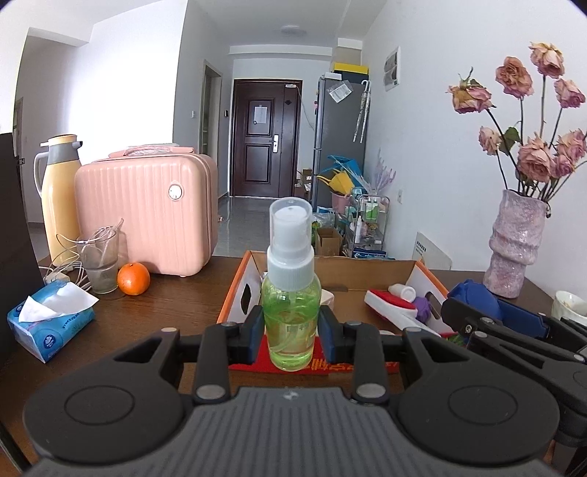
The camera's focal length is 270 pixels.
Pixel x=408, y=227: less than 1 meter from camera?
No
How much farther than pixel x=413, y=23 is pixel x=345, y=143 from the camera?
Roughly 1.55 meters farther from the camera.
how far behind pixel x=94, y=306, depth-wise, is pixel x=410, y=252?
The gap is 1.21 meters.
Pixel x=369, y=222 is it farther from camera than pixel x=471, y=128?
Yes
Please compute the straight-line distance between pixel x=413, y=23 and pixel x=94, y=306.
About 2.27 meters.
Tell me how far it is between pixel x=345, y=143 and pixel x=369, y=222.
Roughly 1.31 meters in a straight line.
